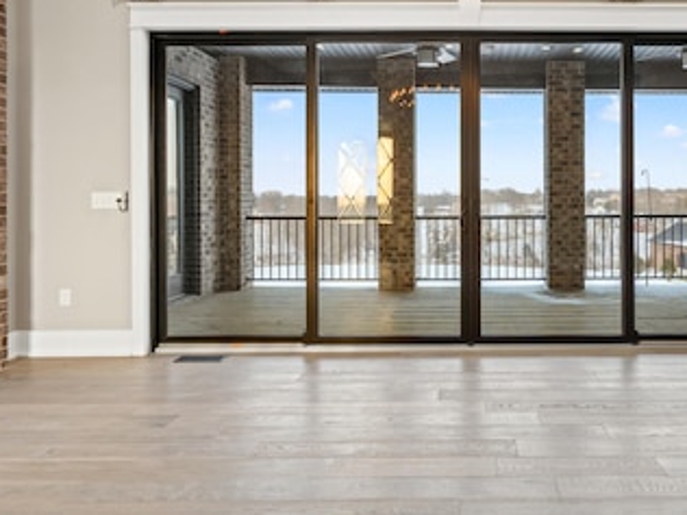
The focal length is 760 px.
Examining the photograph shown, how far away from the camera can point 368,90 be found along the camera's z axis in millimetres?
6193

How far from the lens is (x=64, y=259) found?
17.8 ft

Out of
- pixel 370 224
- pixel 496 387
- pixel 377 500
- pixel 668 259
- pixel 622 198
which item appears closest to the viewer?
pixel 377 500

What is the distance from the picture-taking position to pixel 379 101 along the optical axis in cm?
619

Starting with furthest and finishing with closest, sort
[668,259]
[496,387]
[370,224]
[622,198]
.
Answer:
[668,259], [370,224], [622,198], [496,387]

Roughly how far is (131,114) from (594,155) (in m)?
4.99

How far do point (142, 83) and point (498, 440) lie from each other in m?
3.45

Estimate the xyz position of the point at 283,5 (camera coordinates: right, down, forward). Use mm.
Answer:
(-385, -1693, 5092)

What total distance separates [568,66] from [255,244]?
4258 mm

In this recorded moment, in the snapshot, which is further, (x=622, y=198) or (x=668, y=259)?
(x=668, y=259)

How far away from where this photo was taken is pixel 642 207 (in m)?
9.07

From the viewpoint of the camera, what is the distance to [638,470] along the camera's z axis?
2832 mm

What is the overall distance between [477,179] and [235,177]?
437cm

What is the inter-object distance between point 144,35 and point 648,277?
21.9 feet

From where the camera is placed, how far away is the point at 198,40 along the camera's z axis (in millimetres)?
5362

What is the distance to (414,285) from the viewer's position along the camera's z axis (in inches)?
289

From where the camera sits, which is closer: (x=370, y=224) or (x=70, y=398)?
(x=70, y=398)

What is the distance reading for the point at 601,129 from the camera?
25.7 ft

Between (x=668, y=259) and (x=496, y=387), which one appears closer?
(x=496, y=387)

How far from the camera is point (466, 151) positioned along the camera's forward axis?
5.14 metres

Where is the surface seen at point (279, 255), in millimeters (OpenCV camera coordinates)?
(-734, -41, 9436)

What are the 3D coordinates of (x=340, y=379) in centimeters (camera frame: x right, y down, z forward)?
(0, 70, 452)

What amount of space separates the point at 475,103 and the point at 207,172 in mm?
4333
